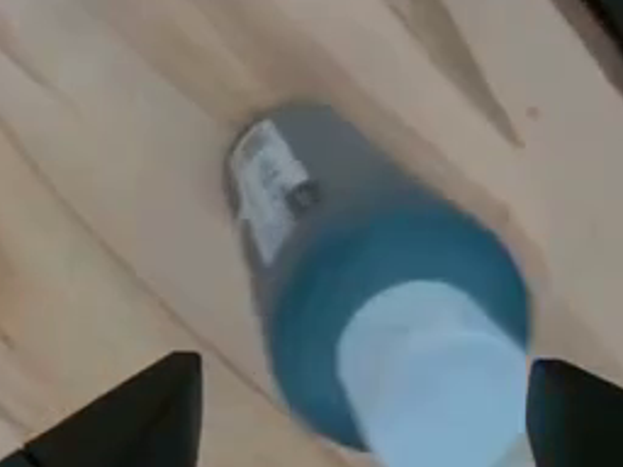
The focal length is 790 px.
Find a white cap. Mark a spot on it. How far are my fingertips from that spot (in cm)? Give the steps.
Where the fingertips would meet: at (371, 388), depth ~ 10.9 cm
White cap: at (429, 361), depth ~ 10.7 cm
Ahead = object depth - fingertip depth = 10.7 - 10.9 = -0.2 cm
Right of the fingertips ~ 0.8 cm
Down from the fingertips ~ -0.4 cm
Distance = sqrt(ahead**2 + right**2 + down**2) = sqrt((-0.2)**2 + 0.8**2 + (-0.4)**2) = 0.9 cm
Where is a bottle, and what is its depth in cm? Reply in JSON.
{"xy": [393, 297], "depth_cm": 11.9}
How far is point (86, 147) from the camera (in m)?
0.259
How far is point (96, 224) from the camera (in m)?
0.267
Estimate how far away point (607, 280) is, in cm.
30.4
